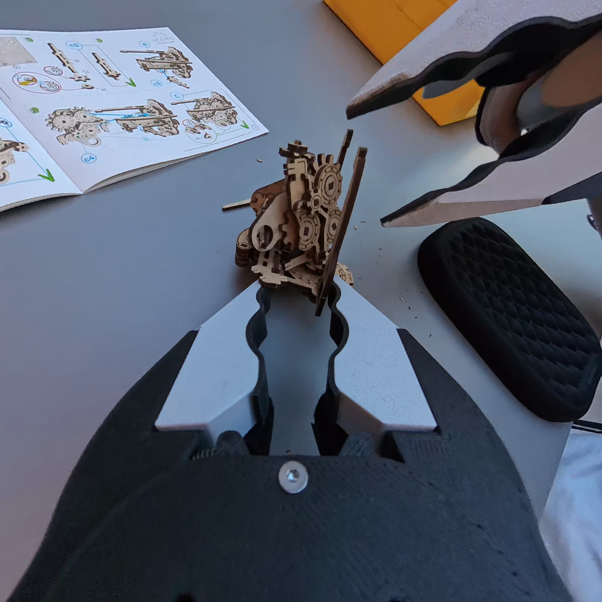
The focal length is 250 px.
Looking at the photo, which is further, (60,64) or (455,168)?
(455,168)

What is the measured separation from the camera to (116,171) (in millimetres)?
160

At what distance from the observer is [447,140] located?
0.328 m

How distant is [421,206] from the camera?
0.374ft

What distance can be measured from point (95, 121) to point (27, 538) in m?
0.227

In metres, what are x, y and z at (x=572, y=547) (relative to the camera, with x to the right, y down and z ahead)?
(0.174, 0.158, 0.162)

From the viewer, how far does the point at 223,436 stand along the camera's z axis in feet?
0.198

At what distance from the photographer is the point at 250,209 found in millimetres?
188

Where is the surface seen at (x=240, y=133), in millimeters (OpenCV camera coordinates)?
(-51, -142, 214)

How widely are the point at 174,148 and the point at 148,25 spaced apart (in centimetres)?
15.3

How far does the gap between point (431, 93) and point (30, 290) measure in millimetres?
230

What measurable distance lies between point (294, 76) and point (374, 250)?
222 millimetres

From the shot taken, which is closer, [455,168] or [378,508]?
[378,508]

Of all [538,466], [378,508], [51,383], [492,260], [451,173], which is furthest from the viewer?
[451,173]

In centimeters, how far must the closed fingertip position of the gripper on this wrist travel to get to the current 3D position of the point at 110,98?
19.4

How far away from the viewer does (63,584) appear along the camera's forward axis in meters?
0.038

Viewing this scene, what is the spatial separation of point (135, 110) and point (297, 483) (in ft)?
0.835

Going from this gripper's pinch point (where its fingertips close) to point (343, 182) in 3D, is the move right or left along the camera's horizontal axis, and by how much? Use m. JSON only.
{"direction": "right", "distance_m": 0.039}

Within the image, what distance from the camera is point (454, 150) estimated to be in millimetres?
324

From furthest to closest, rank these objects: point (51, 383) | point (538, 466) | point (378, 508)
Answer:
point (538, 466)
point (51, 383)
point (378, 508)

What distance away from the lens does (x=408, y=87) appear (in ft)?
0.335

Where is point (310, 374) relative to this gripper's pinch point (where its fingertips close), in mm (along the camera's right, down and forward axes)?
(6, 59, 2)

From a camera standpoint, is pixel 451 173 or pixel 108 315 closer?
pixel 108 315

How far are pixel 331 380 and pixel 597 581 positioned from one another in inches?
9.39

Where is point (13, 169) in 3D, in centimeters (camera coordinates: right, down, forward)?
(-15.8, -7.3, 13.9)

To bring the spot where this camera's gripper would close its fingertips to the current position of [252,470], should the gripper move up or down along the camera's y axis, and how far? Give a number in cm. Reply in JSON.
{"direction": "down", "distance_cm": 4.9}

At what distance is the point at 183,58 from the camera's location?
22.7 cm
